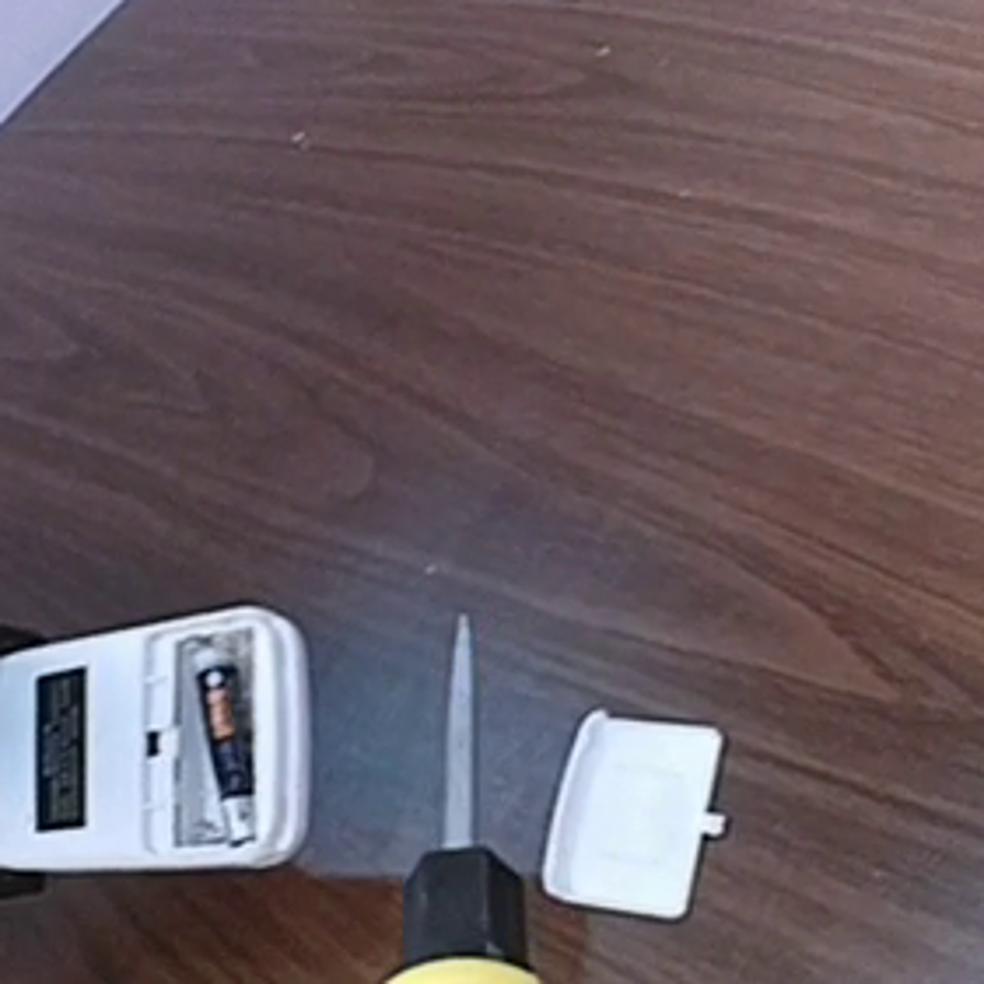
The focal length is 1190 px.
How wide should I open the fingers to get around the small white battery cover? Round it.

4 cm.

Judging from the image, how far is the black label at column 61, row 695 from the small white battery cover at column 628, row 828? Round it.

14 cm.

